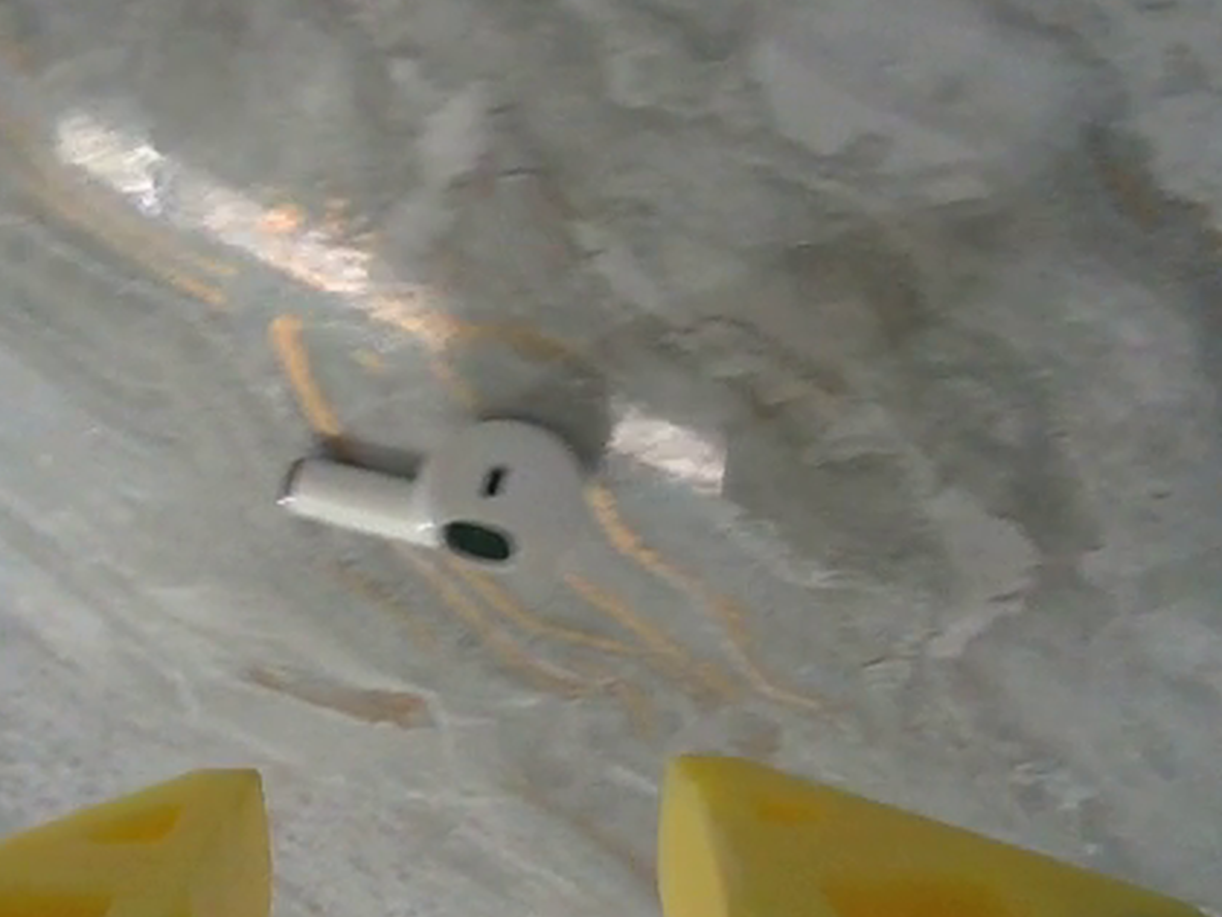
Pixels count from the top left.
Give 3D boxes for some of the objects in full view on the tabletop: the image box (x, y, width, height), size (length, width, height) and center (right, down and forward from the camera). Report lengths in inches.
- white wireless earbud: [279, 419, 309, 152], [1.3, 0.4, 0.6], [-0.7, 0.2, 4.3] in

